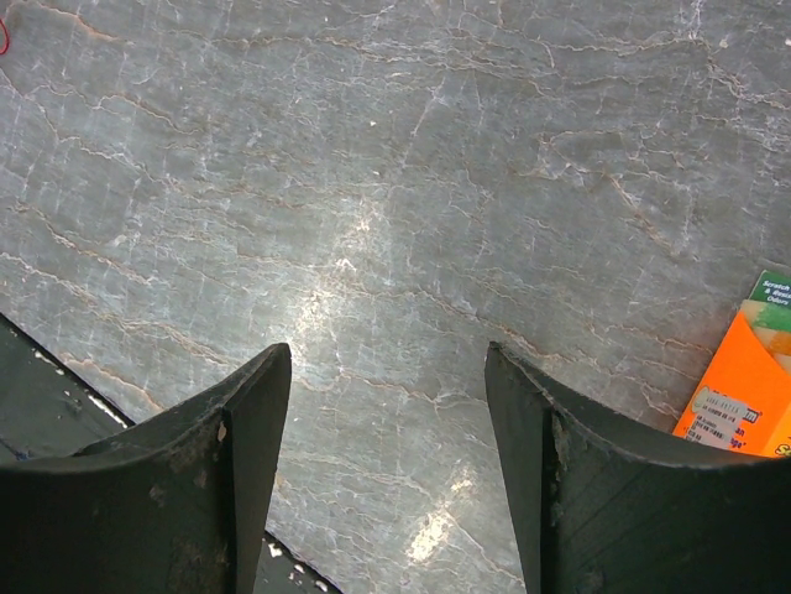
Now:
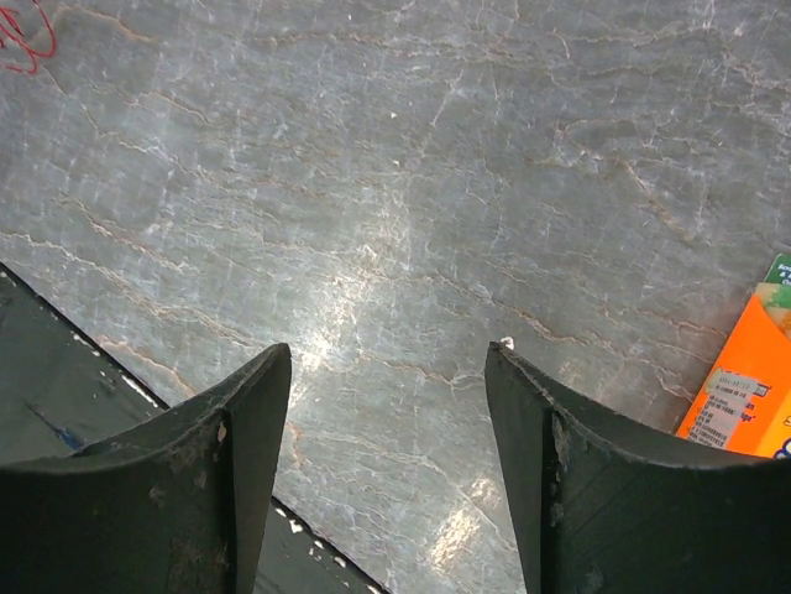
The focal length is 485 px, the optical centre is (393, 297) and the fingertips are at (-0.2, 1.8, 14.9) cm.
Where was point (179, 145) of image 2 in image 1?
[146, 152]
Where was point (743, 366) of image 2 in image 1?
[731, 388]
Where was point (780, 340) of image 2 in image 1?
[769, 363]
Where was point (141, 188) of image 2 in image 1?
[106, 197]
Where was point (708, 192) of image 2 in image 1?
[694, 206]
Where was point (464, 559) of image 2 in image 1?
[449, 581]
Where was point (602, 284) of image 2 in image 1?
[588, 299]
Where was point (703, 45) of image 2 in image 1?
[689, 56]
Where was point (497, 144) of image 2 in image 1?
[480, 155]
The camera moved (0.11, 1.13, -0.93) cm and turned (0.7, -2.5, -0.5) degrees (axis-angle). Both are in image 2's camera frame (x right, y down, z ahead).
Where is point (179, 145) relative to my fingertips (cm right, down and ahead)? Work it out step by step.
In image 1: (146, 152)
Lens distortion: small
Corrected for the turn = (146, 152) rotated by (-0.7, 2.5, 0.5) degrees = (174, 159)
Shift in y = 159 - 145 = 14 px
Pixels from centre = 159 - 297 = -138 px
Depth = (focal length * move down - pixels from centre * move ahead) / shift = (485 * 1.13 - (-138) * (-0.93)) / 14 = (548.05 - 128.34) / 14 = 419.71 / 14 = 30.0 cm
Right of the camera = (x - centre x) * depth / focal length = (179 - 393) * 30.0 / 485 = -13.2 cm
Down from the camera = (y - centre y) * depth / focal length = (145 - 297) * 30.0 / 485 = -9.4 cm
From the fingertips = (right, down, depth) - fingertips = (-13.2, -9.4, 30.0) - (-0.2, 1.8, 14.9) = (-13.0, -11.2, 15.1) cm
Would closing now pinch that exact spot? no
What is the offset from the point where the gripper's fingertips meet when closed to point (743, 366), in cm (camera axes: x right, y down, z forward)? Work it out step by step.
In image 1: (731, 388)
Lens distortion: small
Corrected for the turn = (731, 388) rotated by (-0.7, 2.5, 0.5) degrees = (763, 400)
Shift in y = 400 - 366 = 34 px
Pixels from centre = 400 - 297 = 103 px
Depth = (focal length * move down - pixels from centre * move ahead) / shift = (485 * 1.13 - 103 * (-0.93)) / 34 = (548.05 - (-95.79)) / 34 = 643.84 / 34 = 18.9 cm
Right of the camera ~ 13.8 cm
Down from the camera ~ 2.7 cm
From the fingertips = (right, down, depth) - fingertips = (13.8, 2.7, 18.9) - (-0.2, 1.8, 14.9) = (14.0, 0.9, 4.0) cm
Would closing now pinch that exact spot? no
